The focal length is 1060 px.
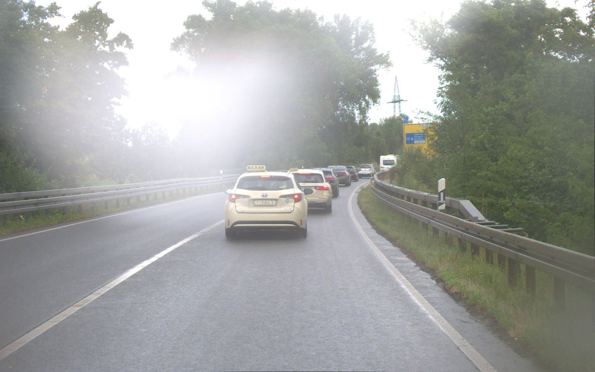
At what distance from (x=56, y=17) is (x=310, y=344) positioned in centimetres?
3880

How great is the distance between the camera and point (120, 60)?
4487 centimetres

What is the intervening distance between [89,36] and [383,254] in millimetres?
29031

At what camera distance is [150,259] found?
17.5 m

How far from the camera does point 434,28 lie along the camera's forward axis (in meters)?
41.0

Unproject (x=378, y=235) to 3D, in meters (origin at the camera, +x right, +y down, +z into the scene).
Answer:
(1.88, 1.20, 24.10)

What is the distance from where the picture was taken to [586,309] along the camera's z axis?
37.9 ft

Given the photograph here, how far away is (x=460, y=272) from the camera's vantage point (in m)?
14.5

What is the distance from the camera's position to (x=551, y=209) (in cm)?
1619

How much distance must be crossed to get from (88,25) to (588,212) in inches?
1231

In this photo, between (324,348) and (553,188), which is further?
(553,188)

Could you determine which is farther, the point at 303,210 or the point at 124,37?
the point at 124,37

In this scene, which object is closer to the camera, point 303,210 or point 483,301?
point 483,301

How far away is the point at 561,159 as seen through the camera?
1848cm

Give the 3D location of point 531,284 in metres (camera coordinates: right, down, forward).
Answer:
(2.84, 1.22, 12.74)

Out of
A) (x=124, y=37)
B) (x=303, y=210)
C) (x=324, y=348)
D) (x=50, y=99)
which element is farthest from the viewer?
(x=124, y=37)

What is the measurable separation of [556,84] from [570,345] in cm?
1755

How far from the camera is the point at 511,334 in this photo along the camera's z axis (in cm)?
964

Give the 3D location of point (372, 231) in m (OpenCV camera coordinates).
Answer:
(1.89, 1.19, 25.94)

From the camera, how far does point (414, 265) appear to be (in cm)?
1649

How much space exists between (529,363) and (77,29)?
4045cm

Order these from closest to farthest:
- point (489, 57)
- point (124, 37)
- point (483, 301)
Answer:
1. point (483, 301)
2. point (489, 57)
3. point (124, 37)

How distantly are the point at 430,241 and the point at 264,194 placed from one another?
3.79 meters
